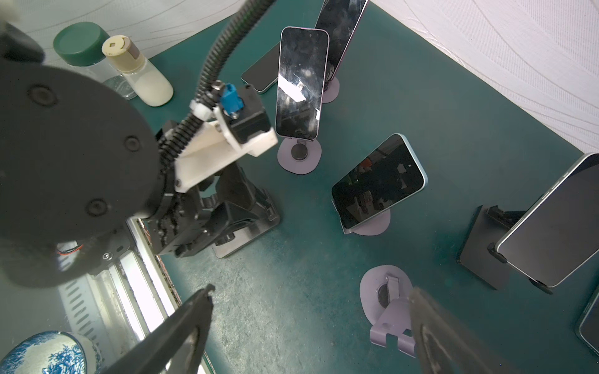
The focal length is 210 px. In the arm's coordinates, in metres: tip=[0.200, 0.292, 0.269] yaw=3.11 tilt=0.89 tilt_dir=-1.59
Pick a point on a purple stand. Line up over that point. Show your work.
Purple stand: pixel (390, 320)
Spot straight below the gripper: (311, 286)
Offset right in the picture: about 0.098 m
Offset up in the picture: about -0.035 m
Picture right, in the arm's axes = (cos(yaw), sin(yaw)) = (cos(3.11), sin(3.11)) = (-1.000, 0.032)
Picture up, in the arm's axes = (-sin(yaw), cos(yaw)) = (-0.032, -1.000)
Move = offset right * picture right + offset up * picture up = 0.098 * (-1.000, 0.032) + (-0.035) * (-0.032, -1.000) = (-0.097, 0.038) m
Target = tip + move = (0.200, 0.292) + (-0.097, 0.038) = (0.103, 0.330) m
Length of the move = sqrt((-0.097)^2 + 0.038^2) = 0.104 m
Lined up already (within 0.02 m)? 0.104 >= 0.02, so no
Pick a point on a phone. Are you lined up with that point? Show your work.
Phone: pixel (387, 177)
Spot straight below the gripper: (311, 286)
Offset right in the picture: about 0.096 m
Offset up in the picture: about 0.117 m
Picture right, in the arm's axes = (cos(yaw), sin(yaw)) = (cos(3.11), sin(3.11)) = (-1.000, 0.032)
Picture up, in the arm's axes = (-sin(yaw), cos(yaw)) = (-0.032, -1.000)
Move = offset right * picture right + offset up * picture up = 0.096 * (-1.000, 0.032) + 0.117 * (-0.032, -1.000) = (-0.100, -0.114) m
Target = tip + move = (0.200, 0.292) + (-0.100, -0.114) = (0.100, 0.178) m
Length of the move = sqrt((-0.100)^2 + (-0.114)^2) = 0.152 m
Lined up (within 0.02 m)? 0.152 >= 0.02, so no
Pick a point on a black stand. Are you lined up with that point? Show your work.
Black stand: pixel (481, 259)
Spot straight below the gripper: (311, 286)
Offset right in the picture: about 0.269 m
Offset up in the picture: about 0.036 m
Picture right, in the arm's axes = (cos(yaw), sin(yaw)) = (cos(3.11), sin(3.11)) = (-1.000, 0.032)
Picture up, in the arm's axes = (-sin(yaw), cos(yaw)) = (-0.032, -1.000)
Move = offset right * picture right + offset up * picture up = 0.269 * (-1.000, 0.032) + 0.036 * (-0.032, -1.000) = (-0.270, -0.027) m
Target = tip + move = (0.200, 0.292) + (-0.270, -0.027) = (-0.070, 0.265) m
Length of the move = sqrt((-0.270)^2 + (-0.027)^2) = 0.271 m
Lined up (within 0.02 m)? 0.271 >= 0.02, so no
